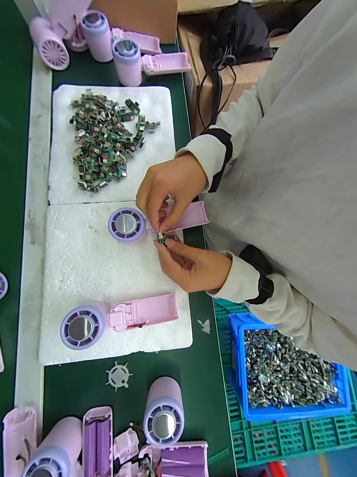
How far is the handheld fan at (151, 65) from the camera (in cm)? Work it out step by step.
Edge pixels: (114, 63), (189, 63)
True size: about 16.5 cm
Size in pixels = 189 - 114 = 75 px
Focal length: about 160 px
Depth = focal length * true size / size in pixels = 160 * 16.5 / 75 = 35.2 cm
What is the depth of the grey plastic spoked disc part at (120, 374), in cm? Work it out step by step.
Edge pixels: (116, 361), (116, 391)
True size: about 5.1 cm
Size in pixels = 391 - 361 = 30 px
Depth = focal length * true size / size in pixels = 160 * 5.1 / 30 = 27.2 cm
